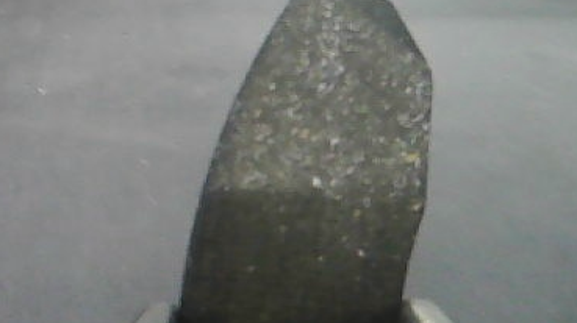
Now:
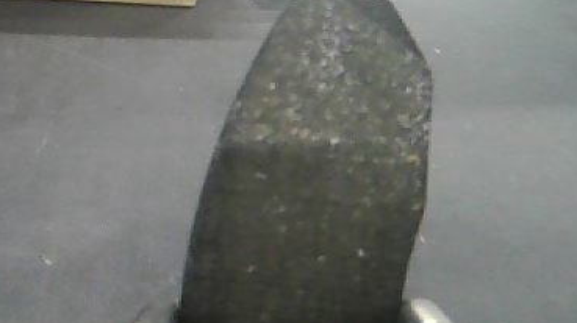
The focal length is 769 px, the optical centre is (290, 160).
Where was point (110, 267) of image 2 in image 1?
[85, 99]
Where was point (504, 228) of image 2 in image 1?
hidden
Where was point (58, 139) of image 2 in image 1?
[47, 31]
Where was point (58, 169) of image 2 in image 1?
[47, 47]
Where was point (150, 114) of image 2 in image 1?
[117, 18]
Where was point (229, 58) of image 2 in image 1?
out of view
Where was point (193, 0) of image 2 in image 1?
out of view
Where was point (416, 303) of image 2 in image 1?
on the gripper
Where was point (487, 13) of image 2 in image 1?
out of view
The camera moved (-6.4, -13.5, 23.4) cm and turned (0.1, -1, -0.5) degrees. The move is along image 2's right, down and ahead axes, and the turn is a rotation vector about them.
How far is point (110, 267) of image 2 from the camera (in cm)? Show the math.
Match in image 1: (85, 99)
Lens distortion: small
Without the rotation = (85, 99) rotated by (-0.1, 1, 0.5) degrees = (100, 99)
Disparity in y = 99 - 267 = -168 px
Pixels from centre = 99 - 160 = -61 px
Depth = (focal length * move down - pixels from centre * move ahead) / disparity = (769 * (-13.5) - (-61) * 23.4) / (-168) = (-10381.5 - (-1427.4)) / (-168) = -8954.1 / (-168) = 53.3 cm
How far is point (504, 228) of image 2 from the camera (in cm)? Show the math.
Match in image 1: hidden, so can't triangulate
Depth by eye ~ 61.3 cm
